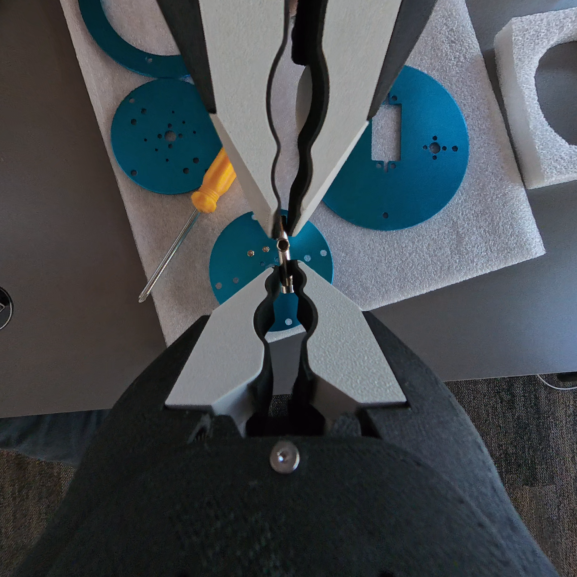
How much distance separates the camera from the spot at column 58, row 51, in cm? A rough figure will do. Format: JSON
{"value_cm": 17}

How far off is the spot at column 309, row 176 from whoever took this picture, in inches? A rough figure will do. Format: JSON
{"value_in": 4}

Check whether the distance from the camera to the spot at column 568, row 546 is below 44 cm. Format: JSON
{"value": false}

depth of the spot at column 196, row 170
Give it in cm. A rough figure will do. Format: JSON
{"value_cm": 17}

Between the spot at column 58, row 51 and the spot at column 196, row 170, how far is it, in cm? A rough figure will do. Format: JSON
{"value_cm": 13}

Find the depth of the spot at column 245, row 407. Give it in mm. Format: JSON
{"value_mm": 71}

